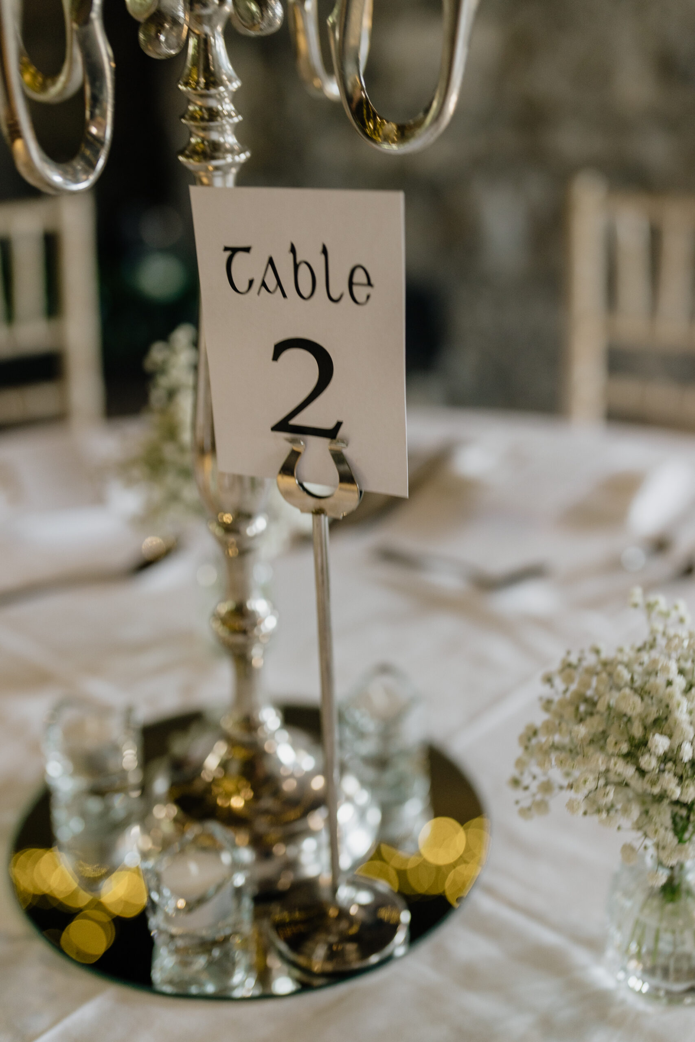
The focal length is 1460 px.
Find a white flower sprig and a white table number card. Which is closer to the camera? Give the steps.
White flower sprig: pixel (167, 434), depth ≈ 97.1 cm
White table number card: pixel (305, 329), depth ≈ 60.5 cm
Comparison: 60.5 < 97.1
Closer: white table number card
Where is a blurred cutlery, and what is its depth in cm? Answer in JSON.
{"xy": [459, 567], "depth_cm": 105.8}
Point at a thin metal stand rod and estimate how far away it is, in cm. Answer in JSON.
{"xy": [327, 689], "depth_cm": 65.2}
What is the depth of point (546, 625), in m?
0.973
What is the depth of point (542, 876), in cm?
72.5
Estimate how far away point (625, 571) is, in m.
1.038
